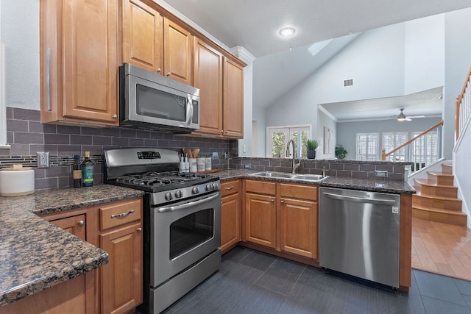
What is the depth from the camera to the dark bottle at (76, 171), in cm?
169.3
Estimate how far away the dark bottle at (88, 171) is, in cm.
171.9
